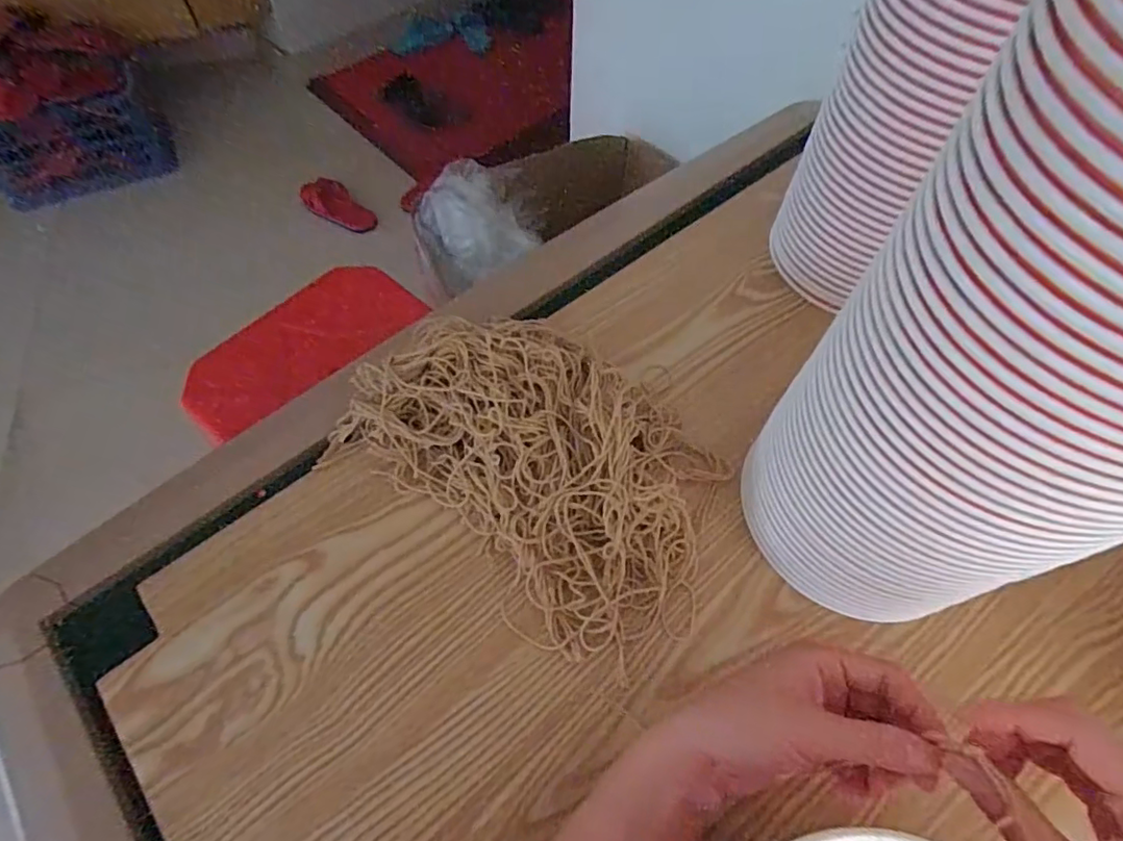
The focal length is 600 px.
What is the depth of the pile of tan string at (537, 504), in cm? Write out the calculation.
Edge pixels: (403, 347), (691, 622)
Real span ≈ 27.6 cm
Span in pixels = √((691 - 403)² + (622 - 347)²) = 398 px
Distance = focal length · real span / span in pixels = 600 · 27.6 / 398 = 41.6 cm
